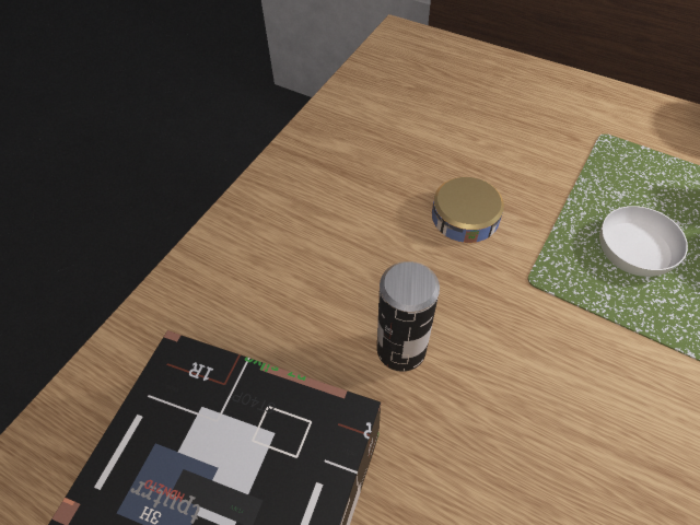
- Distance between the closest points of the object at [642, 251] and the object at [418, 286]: 9.5in
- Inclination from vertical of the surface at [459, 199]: 90°
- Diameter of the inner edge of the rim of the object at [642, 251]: 3.6in
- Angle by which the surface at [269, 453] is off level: 0°
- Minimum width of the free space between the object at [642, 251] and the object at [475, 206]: 4.5in
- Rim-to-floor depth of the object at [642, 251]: 0.9in
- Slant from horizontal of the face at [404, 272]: 0°
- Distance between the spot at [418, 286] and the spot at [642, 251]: 13.3in
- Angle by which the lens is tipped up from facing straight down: 35°
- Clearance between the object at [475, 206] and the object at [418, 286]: 5.3in
